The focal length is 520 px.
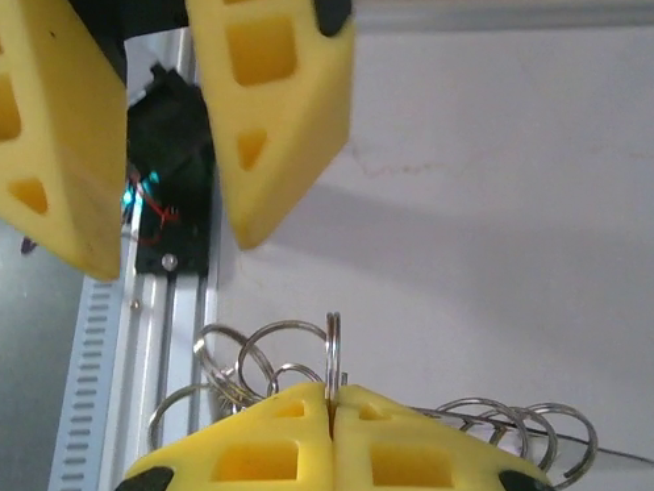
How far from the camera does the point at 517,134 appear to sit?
56.5 cm

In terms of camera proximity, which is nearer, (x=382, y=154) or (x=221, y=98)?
(x=221, y=98)

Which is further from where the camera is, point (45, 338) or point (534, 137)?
point (534, 137)

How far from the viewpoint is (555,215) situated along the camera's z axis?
52.3 cm

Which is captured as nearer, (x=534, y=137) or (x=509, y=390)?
(x=509, y=390)

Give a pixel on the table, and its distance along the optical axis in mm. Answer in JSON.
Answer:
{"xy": [542, 198], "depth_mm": 531}

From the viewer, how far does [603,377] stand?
456 mm

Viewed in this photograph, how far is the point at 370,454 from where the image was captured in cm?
7.0

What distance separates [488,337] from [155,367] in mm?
297

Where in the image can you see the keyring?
(332, 341)

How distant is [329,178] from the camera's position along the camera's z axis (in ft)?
1.77

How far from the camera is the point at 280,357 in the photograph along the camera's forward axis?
0.46 m

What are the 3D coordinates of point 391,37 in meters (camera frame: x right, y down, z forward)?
(0.080, -0.257, 0.628)

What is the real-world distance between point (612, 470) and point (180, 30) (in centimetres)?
63.5

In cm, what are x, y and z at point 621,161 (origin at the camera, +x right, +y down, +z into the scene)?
(31.9, -9.1, 55.2)

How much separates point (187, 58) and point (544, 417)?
0.53 metres

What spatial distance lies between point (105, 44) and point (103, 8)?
0.41 inches

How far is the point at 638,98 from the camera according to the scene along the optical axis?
58.8 centimetres

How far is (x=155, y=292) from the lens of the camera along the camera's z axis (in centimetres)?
48.4
